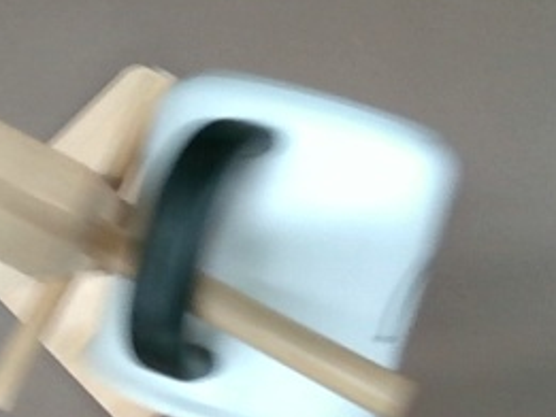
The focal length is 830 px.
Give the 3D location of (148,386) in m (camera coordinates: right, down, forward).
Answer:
(-0.033, 0.045, 0.206)

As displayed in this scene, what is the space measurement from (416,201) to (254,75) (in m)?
0.311

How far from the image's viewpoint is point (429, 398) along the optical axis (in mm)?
506

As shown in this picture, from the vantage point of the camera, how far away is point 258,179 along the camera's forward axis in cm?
20.4

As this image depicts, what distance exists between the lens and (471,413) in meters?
0.507

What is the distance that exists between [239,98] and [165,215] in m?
0.045

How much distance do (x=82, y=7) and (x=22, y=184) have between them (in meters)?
0.370

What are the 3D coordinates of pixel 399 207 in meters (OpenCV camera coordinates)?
(0.030, 0.000, 0.215)

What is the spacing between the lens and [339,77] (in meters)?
0.517

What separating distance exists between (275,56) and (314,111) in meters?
0.316

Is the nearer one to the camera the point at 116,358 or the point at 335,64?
the point at 116,358

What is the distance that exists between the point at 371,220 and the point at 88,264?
72mm

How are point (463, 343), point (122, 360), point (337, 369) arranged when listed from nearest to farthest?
point (337, 369)
point (122, 360)
point (463, 343)

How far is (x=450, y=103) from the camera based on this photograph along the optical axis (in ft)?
1.711

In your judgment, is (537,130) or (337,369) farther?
(537,130)

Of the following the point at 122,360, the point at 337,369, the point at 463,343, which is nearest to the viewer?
the point at 337,369

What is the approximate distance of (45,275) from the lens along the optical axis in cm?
17.3

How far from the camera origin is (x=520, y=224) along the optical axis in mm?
519

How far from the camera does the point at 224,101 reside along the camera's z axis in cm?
20.6

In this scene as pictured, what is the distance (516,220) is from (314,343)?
0.371 metres

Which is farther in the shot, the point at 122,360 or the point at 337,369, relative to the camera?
the point at 122,360

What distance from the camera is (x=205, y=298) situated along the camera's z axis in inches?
7.20

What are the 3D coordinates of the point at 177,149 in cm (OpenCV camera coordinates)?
(-2.3, -1.3, 18.5)
